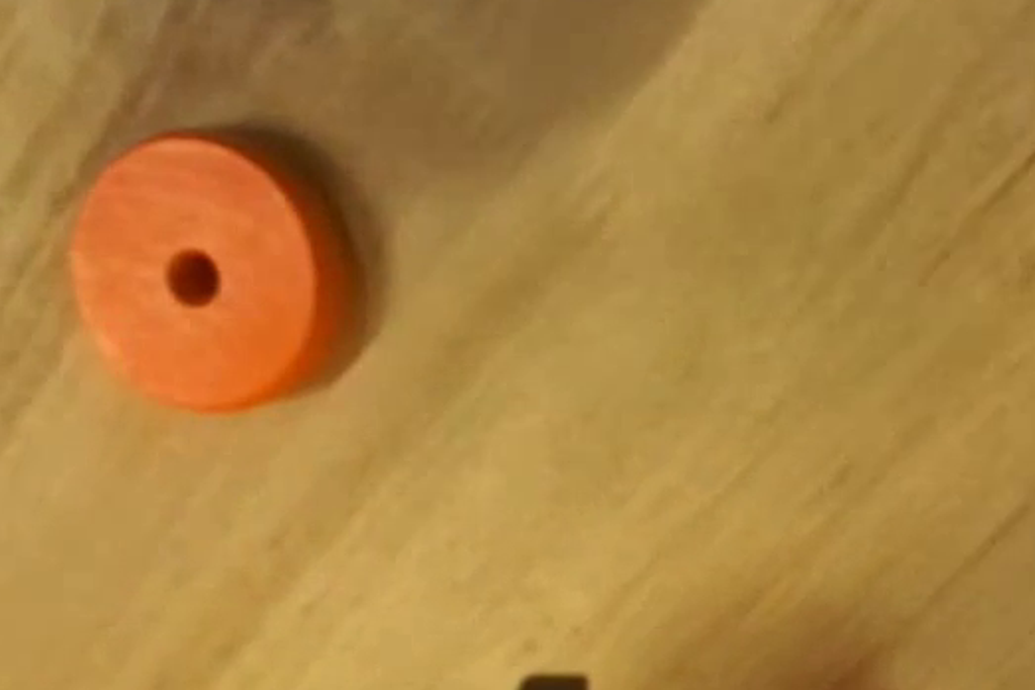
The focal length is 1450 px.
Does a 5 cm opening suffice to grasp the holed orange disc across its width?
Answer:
Yes
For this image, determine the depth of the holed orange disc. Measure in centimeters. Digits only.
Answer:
19.0
